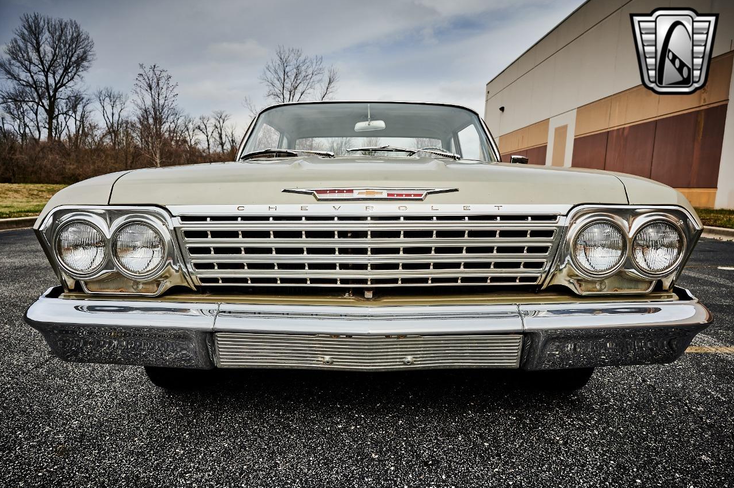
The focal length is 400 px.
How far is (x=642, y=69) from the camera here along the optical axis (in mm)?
13007

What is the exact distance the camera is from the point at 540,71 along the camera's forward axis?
20294 mm

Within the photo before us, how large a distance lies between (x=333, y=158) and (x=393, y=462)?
1326 millimetres

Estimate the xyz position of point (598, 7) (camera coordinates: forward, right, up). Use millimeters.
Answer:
(15761, 9085, 9264)

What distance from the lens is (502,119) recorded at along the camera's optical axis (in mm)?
25545

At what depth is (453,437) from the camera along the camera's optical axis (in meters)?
1.57

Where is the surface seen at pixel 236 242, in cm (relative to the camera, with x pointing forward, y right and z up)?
(135, -43, 0)

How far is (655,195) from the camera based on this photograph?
1406 millimetres

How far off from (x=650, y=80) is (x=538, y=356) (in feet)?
51.6

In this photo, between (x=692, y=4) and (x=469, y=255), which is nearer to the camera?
(x=469, y=255)

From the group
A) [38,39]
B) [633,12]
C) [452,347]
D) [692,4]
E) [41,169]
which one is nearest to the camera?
[452,347]

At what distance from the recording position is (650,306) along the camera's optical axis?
1.37m

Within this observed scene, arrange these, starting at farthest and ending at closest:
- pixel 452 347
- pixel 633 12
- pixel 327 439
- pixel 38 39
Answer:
pixel 38 39 → pixel 633 12 → pixel 327 439 → pixel 452 347

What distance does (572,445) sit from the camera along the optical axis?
1.55 meters

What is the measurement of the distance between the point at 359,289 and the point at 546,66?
72.5 feet

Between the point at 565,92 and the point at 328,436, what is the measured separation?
20599 mm

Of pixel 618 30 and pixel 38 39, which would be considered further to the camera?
pixel 38 39

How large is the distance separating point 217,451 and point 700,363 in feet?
8.43

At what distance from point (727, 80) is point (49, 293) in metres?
14.9

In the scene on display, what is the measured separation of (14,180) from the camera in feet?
70.2

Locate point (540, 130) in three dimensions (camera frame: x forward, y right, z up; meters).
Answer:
(20.76, 8.98, 5.88)

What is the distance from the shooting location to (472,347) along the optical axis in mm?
1311
